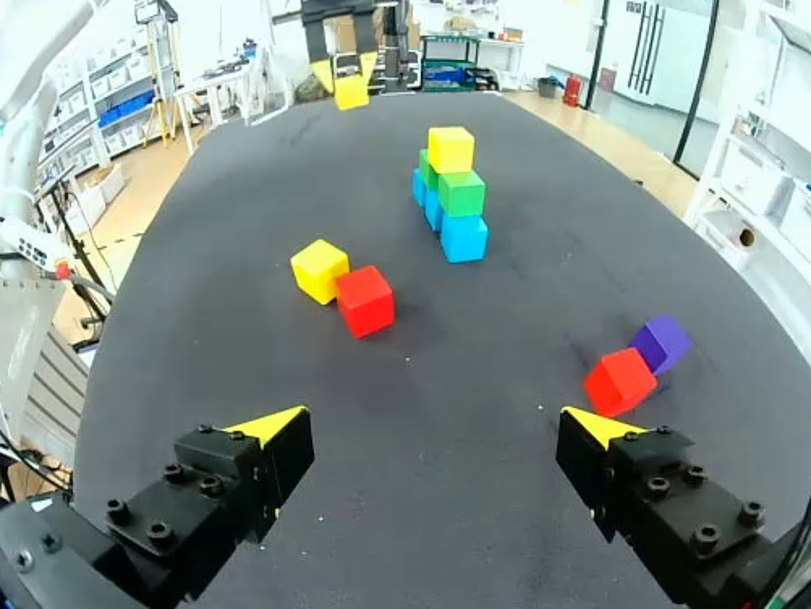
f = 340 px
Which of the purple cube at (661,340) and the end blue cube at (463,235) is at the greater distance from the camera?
The end blue cube is more distant.

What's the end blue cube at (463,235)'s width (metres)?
It's about 0.036 m across.

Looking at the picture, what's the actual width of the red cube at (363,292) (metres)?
0.034 m or so.

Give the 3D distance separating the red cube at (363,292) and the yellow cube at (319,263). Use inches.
I get 1.7 in.

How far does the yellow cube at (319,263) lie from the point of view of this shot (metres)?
The camera is 0.222 m from the yellow cube at (319,263).

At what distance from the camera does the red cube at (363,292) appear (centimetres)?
It's 20.7 cm away.

